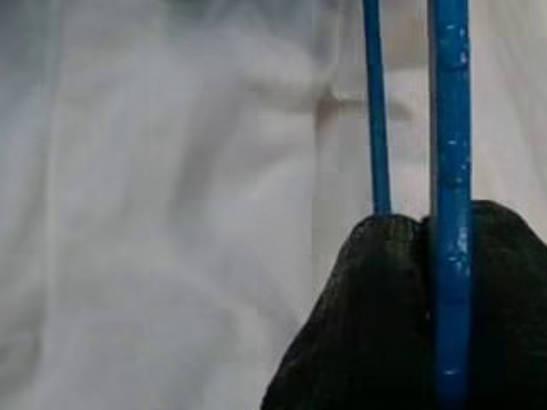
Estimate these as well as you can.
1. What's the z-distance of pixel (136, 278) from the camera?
It's 14.8 cm away.
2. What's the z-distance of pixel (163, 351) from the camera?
It's 14.3 cm away.
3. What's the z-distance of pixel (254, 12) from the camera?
It's 19.2 cm away.
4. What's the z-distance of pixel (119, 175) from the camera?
It's 15.8 cm away.
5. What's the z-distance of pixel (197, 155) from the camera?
It's 16.8 cm away.
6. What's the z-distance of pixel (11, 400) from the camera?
It's 13.0 cm away.
